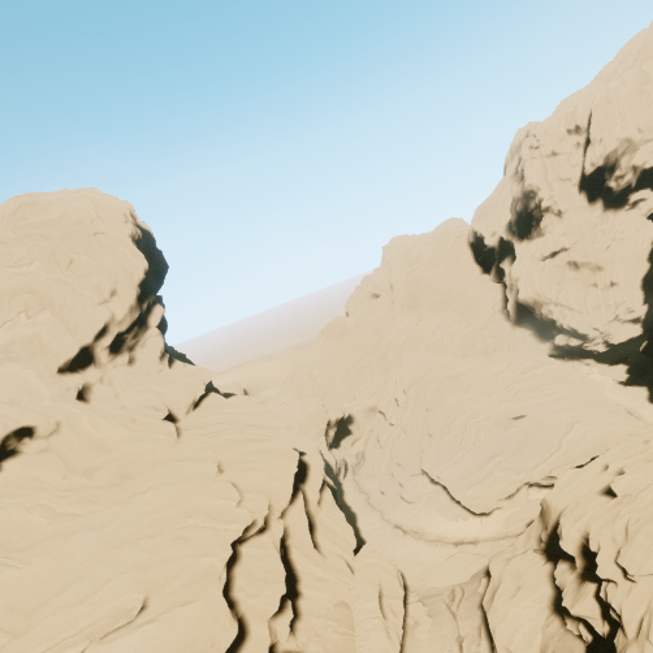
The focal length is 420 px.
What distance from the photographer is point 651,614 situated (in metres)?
15.7

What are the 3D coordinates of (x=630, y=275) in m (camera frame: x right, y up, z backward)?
(42.86, 7.22, -56.35)

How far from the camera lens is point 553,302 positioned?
6433 centimetres

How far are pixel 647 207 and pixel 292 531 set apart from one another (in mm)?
69930

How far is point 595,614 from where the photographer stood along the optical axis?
19.0 m

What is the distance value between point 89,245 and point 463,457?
4119 centimetres

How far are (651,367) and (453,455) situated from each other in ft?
117

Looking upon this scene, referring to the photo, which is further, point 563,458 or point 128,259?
point 563,458

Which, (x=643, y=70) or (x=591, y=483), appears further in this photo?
(x=643, y=70)

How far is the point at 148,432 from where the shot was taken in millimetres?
31651

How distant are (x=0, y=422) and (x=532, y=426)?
153 feet

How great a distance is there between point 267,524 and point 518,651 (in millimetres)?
16378

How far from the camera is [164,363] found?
36946 mm

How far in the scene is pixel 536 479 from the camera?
4235 cm

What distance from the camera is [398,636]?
28.5m

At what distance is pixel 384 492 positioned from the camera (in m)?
51.3

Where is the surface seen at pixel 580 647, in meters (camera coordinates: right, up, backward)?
(12.65, -15.87, -20.36)

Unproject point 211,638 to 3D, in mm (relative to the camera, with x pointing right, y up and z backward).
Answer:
(-5812, -15937, -21989)

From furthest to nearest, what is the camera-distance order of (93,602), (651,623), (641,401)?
(641,401)
(93,602)
(651,623)

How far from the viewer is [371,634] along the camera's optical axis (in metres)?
27.3

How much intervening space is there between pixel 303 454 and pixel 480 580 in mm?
18011

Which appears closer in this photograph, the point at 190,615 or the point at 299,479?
the point at 190,615

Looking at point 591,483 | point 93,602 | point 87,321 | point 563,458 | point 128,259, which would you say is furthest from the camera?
point 563,458
